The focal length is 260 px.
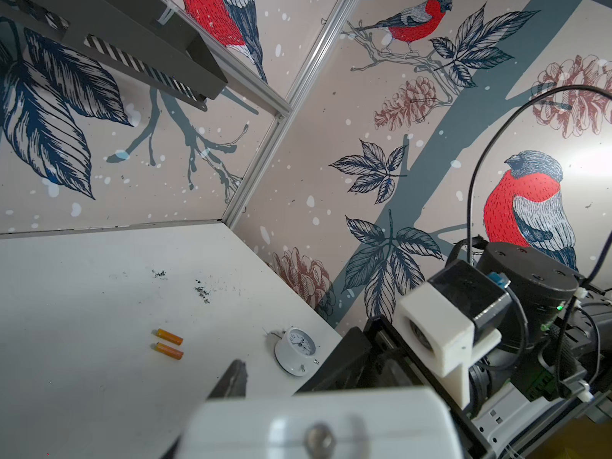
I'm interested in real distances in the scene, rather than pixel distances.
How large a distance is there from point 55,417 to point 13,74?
41.5 centimetres

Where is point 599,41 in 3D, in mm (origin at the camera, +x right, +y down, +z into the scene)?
(620, -370, 520)

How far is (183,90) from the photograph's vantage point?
0.39m

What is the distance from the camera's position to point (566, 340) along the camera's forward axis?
0.23 m

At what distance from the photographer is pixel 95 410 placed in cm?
31.7

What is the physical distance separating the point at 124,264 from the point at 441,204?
739mm

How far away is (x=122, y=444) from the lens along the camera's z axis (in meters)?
0.31

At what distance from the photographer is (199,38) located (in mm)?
433

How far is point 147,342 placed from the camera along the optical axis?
1.367 ft

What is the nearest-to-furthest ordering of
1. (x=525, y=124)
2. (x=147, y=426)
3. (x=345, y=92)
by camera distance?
(x=147, y=426) → (x=525, y=124) → (x=345, y=92)

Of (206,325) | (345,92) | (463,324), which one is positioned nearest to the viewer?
(463,324)

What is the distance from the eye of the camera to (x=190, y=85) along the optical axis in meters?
0.38

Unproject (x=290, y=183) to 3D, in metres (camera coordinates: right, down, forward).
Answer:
(-0.048, -0.143, 0.849)

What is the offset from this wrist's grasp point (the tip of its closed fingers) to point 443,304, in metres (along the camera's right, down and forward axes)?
(0.065, -0.015, 0.028)

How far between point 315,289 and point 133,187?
56.3 centimetres

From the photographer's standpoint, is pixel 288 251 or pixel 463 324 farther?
pixel 288 251

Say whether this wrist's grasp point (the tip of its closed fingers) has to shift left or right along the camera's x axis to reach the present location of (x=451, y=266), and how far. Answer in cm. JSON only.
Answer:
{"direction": "right", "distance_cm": 7.6}

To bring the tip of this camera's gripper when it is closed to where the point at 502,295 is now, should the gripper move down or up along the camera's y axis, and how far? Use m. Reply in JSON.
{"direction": "up", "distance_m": 0.020}

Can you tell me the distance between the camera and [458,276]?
0.429 ft

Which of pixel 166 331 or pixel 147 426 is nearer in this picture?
pixel 147 426

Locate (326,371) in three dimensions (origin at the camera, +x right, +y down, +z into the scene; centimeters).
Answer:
(1.4, 9.2, 18.0)

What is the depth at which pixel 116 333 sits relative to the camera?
1.316 feet

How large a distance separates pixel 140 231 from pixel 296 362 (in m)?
0.45

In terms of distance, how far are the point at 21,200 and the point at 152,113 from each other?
25.6 cm

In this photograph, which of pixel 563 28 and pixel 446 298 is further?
pixel 563 28

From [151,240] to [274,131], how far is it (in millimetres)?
472

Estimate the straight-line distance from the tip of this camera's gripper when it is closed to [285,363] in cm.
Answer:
48.1
